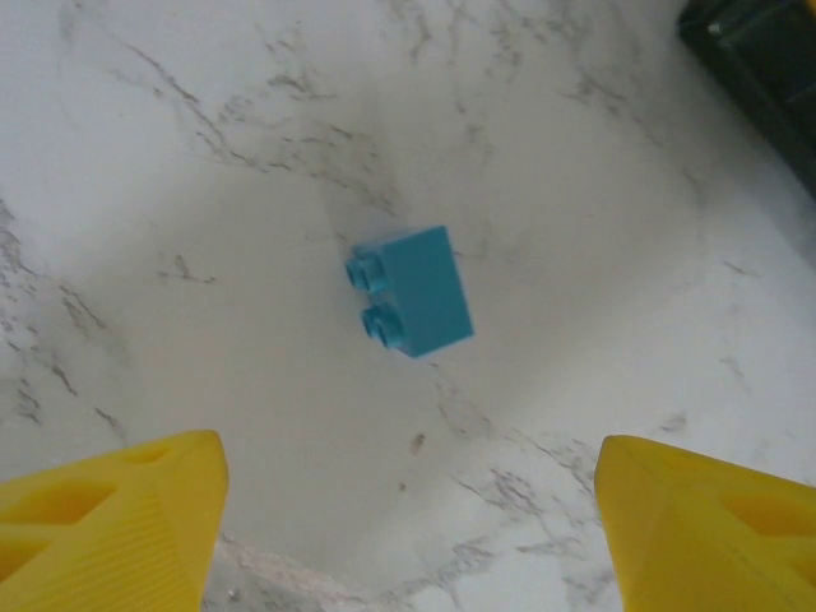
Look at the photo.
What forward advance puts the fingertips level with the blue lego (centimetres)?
5 centimetres
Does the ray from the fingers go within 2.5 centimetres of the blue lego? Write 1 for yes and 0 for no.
1
